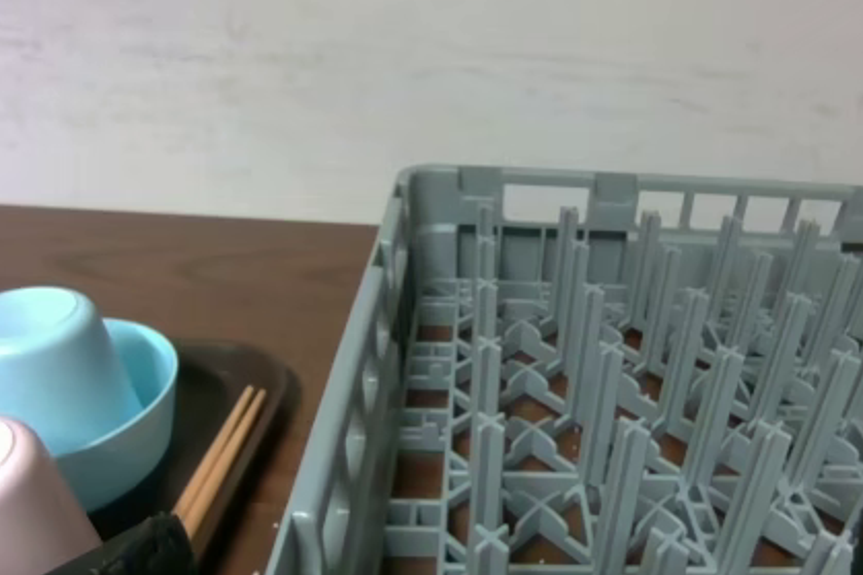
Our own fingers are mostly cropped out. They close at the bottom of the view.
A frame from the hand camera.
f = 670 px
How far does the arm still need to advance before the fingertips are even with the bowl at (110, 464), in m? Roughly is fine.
The bowl at (110, 464): 0.16 metres.

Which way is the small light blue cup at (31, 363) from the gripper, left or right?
From what I can see, left.

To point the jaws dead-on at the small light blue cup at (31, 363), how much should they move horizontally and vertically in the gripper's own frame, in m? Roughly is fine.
The gripper should go 0.19 metres to the left and 0.05 metres down.

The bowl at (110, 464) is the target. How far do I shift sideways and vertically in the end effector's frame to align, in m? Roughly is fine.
To line the gripper up with the bowl at (110, 464) in its own frame, it should move 0.17 metres to the left and 0.10 metres down.

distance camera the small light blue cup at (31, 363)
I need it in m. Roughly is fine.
Depth: 0.27 metres.

